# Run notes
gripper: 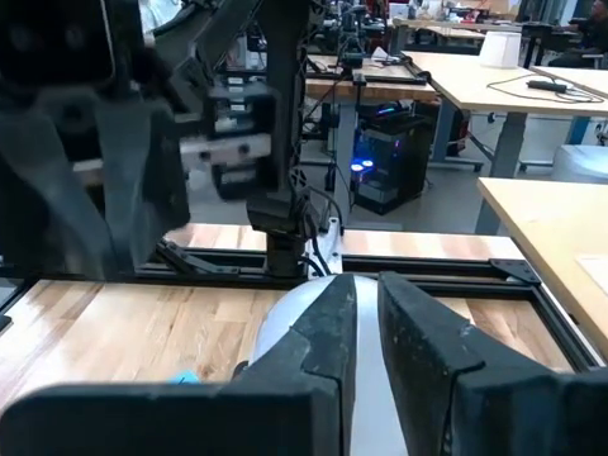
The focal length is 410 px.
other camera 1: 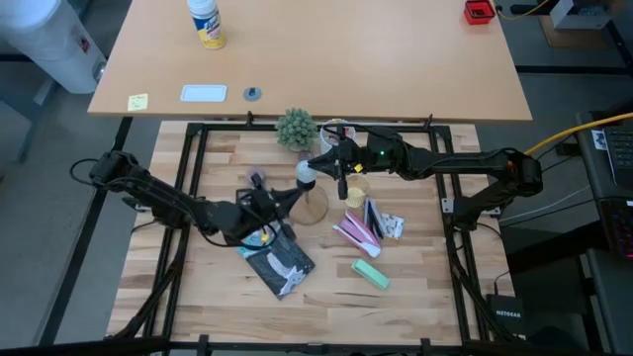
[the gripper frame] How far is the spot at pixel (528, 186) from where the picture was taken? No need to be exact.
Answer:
93 cm
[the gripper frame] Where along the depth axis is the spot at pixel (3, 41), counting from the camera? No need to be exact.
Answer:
16 cm
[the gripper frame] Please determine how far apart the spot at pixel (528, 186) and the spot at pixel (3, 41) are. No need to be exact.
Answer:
100 cm
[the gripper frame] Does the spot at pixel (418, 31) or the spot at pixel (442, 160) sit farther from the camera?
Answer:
The spot at pixel (418, 31)
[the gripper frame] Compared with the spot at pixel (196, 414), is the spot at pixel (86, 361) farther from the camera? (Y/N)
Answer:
Y
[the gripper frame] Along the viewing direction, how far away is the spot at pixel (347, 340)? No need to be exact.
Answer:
7 cm
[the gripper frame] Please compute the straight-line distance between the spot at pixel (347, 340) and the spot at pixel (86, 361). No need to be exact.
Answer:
49 cm
